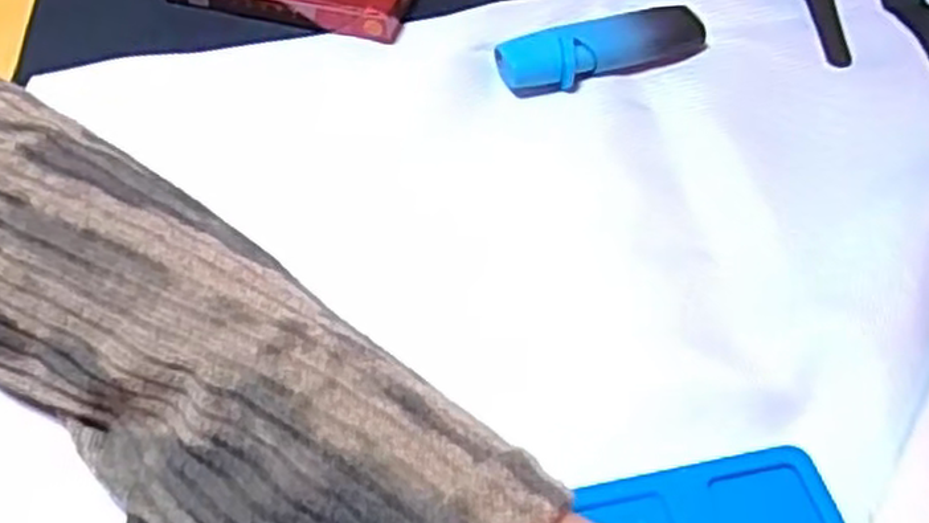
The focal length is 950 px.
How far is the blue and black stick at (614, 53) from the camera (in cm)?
37.0
